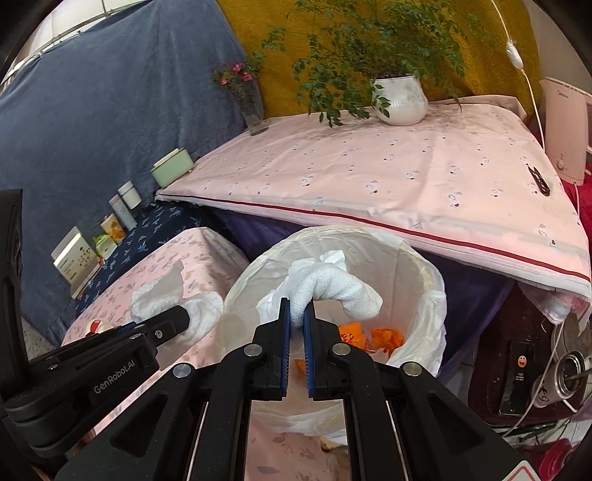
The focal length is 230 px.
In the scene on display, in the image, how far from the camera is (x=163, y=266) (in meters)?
0.444

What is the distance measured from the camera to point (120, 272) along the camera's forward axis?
0.623 metres

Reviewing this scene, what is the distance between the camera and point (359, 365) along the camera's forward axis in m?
0.069

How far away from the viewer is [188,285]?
1.156ft

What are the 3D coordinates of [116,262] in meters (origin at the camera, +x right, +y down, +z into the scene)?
(-0.700, 0.050, 0.686)

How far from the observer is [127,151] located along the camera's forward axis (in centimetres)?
79.1

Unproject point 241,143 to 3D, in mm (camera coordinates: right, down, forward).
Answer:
(-264, -496, 977)

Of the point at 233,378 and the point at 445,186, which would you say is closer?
the point at 233,378

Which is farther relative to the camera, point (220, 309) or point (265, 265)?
point (265, 265)

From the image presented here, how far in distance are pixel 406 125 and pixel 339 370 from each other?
2.047ft

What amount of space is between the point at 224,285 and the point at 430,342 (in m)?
0.334

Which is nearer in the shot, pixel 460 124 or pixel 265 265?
pixel 265 265

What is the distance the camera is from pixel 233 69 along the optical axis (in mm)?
780

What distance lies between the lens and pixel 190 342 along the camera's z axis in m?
0.148

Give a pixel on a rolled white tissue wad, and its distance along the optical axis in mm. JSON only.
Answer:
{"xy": [333, 287], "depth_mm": 116}

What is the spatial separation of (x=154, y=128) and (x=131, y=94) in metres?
0.241

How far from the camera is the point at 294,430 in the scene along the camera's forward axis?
0.458 feet

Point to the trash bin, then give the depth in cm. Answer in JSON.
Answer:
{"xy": [418, 289], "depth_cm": 22.3}

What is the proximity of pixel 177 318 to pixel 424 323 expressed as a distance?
0.198 meters
